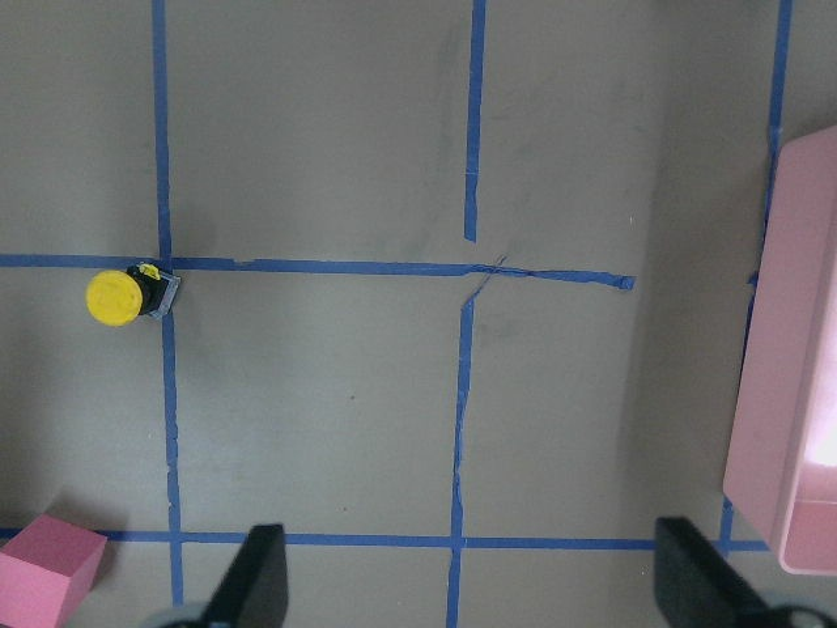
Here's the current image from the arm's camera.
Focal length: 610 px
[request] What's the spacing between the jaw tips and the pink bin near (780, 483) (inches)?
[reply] It's 14.6 inches.
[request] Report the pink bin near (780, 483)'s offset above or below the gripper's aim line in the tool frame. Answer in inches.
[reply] In the end effector's frame, the vertical correction needed to align with the pink bin near (780, 483) is 3.5 inches down.
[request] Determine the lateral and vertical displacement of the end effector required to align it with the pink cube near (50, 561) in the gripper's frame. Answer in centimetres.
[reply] Move 29.9 centimetres to the left and 16.2 centimetres down.
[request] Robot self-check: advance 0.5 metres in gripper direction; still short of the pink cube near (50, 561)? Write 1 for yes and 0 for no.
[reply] 0
